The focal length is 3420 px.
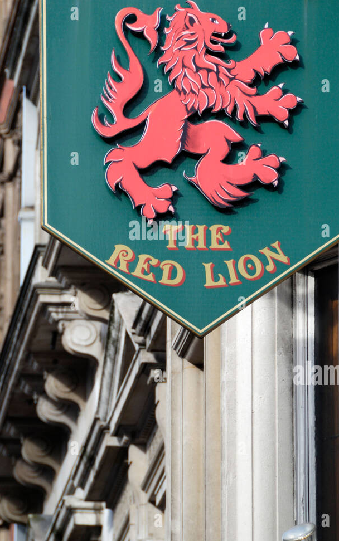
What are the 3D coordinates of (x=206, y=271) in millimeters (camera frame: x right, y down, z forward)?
(170, 5, 15641)

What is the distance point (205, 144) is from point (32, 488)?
114 feet

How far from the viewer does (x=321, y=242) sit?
15853 mm

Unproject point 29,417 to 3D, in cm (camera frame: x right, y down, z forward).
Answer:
(-189, 199, 4613)

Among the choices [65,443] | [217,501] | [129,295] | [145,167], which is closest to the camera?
[145,167]

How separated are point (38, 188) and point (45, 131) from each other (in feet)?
80.3

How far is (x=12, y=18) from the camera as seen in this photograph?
49417 mm

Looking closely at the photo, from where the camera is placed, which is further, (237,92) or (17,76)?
(17,76)

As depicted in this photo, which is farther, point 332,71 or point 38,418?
point 38,418

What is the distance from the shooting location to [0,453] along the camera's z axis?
4907cm

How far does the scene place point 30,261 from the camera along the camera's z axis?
39.1 m

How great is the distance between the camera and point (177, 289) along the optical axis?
51.4 feet

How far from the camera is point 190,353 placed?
23.4 meters

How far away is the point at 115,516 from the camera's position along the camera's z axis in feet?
119

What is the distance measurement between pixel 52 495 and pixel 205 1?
30.5 m

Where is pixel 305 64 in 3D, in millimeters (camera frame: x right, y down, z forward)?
(651, -989, 16389)

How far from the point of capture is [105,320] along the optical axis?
3628 centimetres

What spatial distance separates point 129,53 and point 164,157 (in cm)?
71

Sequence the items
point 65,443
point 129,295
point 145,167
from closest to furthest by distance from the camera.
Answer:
point 145,167 < point 129,295 < point 65,443

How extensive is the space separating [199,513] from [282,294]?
3514mm

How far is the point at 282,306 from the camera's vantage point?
19894 millimetres

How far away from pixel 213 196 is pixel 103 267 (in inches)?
24.0

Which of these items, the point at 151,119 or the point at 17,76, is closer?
the point at 151,119
